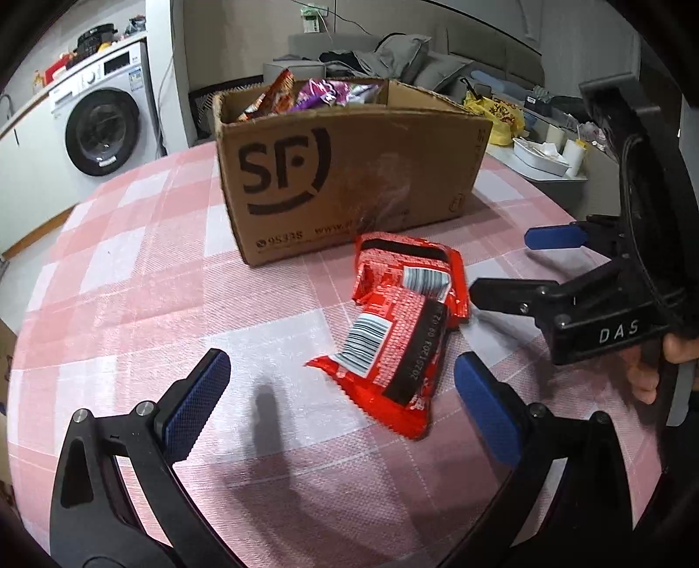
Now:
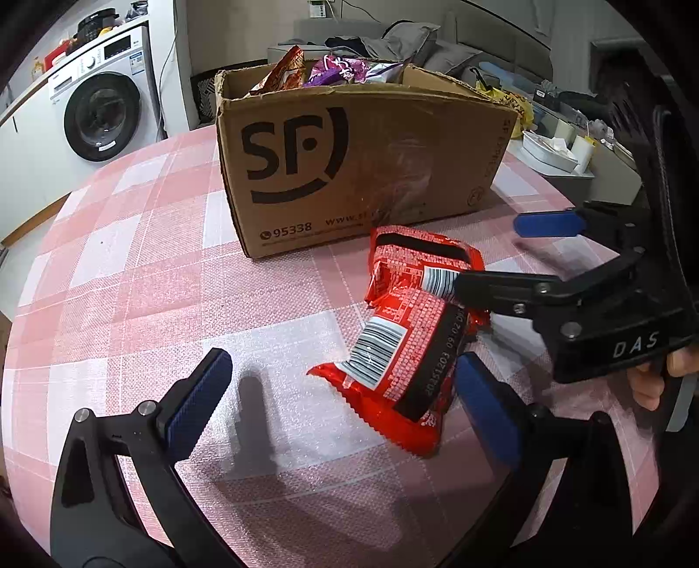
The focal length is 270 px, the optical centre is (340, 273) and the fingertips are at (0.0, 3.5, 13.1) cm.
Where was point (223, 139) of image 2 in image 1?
[223, 158]
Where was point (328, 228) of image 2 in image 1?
[318, 236]
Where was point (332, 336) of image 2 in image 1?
[321, 331]
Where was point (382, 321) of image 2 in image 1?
[369, 316]
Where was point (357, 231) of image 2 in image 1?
[345, 238]
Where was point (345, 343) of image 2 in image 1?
[332, 337]
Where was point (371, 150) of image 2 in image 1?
[353, 165]
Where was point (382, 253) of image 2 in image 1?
[366, 256]
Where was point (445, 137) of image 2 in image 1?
[422, 150]
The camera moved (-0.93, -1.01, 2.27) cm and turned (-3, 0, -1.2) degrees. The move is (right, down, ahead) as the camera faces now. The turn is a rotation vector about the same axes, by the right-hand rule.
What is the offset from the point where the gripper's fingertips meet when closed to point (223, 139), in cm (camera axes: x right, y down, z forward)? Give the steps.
In image 1: (223, 158)
Lens distortion: too large to triangulate
Depth ≈ 13.5 cm
Right of the camera ≈ -6.9 cm
Down from the camera ≈ -8.0 cm
From the fingertips = (right, down, depth) - fingertips = (-6.9, -8.0, 13.5) - (0.0, 3.5, 13.1) = (-6.9, -11.5, 0.4) cm
Between the fingers? no
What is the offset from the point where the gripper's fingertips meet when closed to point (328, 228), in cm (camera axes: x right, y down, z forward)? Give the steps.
In image 1: (318, 236)
Lens distortion: small
Corrected for the turn = (318, 236) rotated by (3, 0, 1.2) degrees = (319, 221)
Shift in x = 319 - 328 = -9 px, too small to triangulate
Depth ≈ 22.3 cm
Right of the camera = (x - centre x) * depth / focal length = (328 - 340) * 22.3 / 270 = -1.0 cm
Down from the camera = (y - centre y) * depth / focal length = (228 - 273) * 22.3 / 270 = -3.7 cm
From the fingertips = (right, down, depth) - fingertips = (-1.0, -3.7, 22.3) - (0.0, 3.5, 13.1) = (-1.0, -7.2, 9.2) cm
Between the fingers? no
